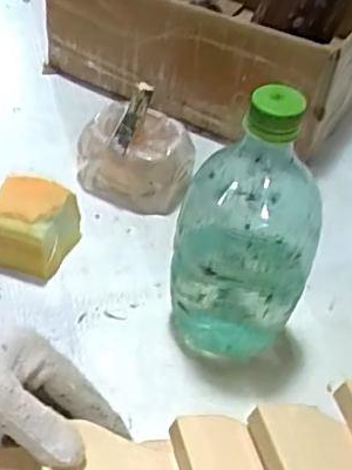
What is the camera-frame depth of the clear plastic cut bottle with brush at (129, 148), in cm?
61.0
